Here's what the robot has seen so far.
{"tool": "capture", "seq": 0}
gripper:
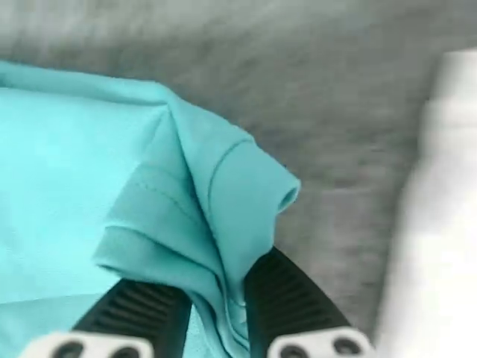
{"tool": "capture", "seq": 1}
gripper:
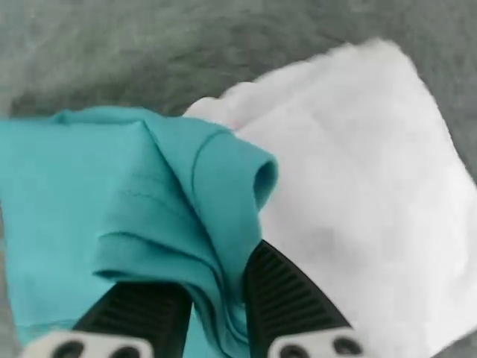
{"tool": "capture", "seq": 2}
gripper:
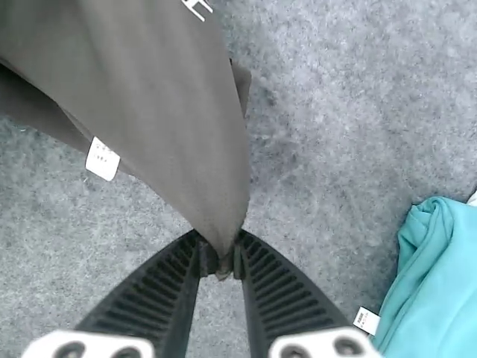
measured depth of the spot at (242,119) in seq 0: 145mm
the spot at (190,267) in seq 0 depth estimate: 105mm
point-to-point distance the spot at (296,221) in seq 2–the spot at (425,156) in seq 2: 99mm
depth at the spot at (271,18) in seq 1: 174mm
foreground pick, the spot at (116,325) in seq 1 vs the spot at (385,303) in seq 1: the spot at (116,325) in seq 1
